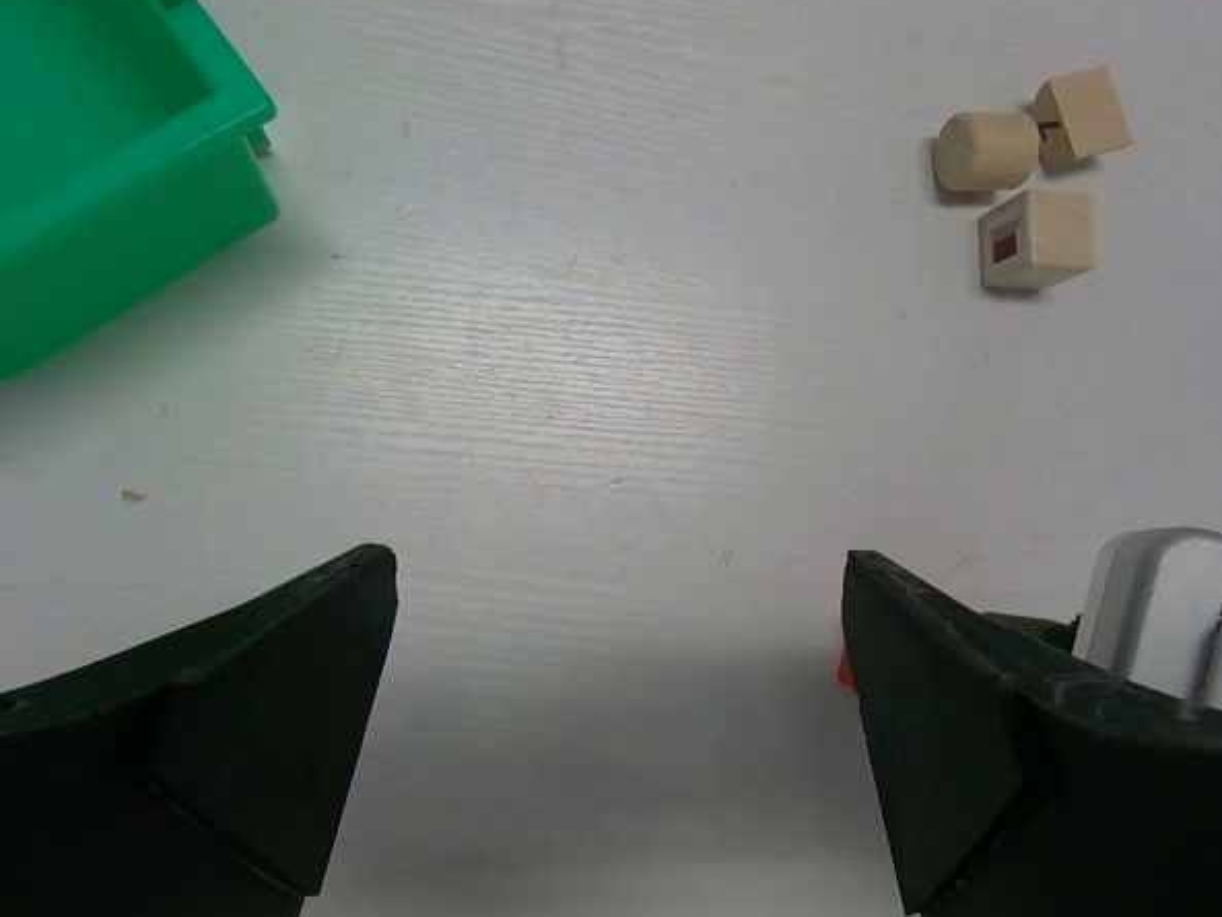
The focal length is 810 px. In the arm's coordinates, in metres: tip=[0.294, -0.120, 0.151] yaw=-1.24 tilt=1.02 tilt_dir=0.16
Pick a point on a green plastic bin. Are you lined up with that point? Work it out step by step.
Green plastic bin: pixel (134, 112)
Spot straight below the gripper: (525, 565)
Offset right in the picture ~ -0.132 m
Offset up in the picture ~ 0.148 m
Picture right, in the arm's axes = (cos(yaw), sin(yaw)) = (cos(-1.24), sin(-1.24)) = (0.325, -0.946)
Picture up, in the arm's axes = (-sin(yaw), cos(yaw)) = (0.946, 0.325)
Move = offset right * picture right + offset up * picture up = -0.132 * (0.325, -0.946) + 0.148 * (0.946, 0.325) = (0.097, 0.173) m
New position = tip + move = (0.294, -0.120) + (0.097, 0.173) = (0.391, 0.053) m
Length of the move = sqrt(0.097**2 + 0.173**2) = 0.198 m
Lined up (within 0.02 m)? 0.198 >= 0.02, so no
